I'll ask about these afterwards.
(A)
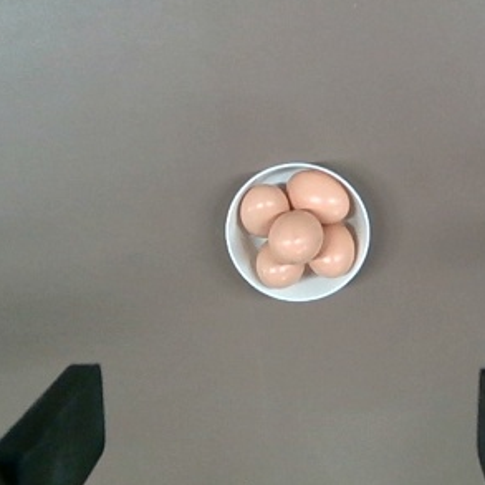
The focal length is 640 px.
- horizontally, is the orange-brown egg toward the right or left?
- right
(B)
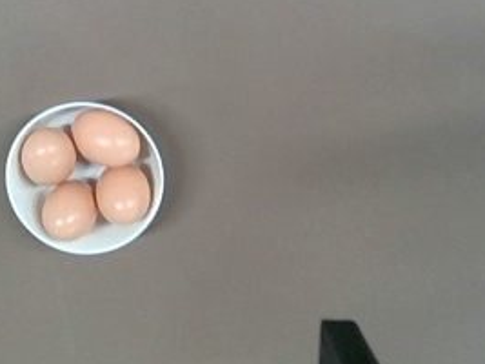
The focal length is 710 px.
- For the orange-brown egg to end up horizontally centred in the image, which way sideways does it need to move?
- right
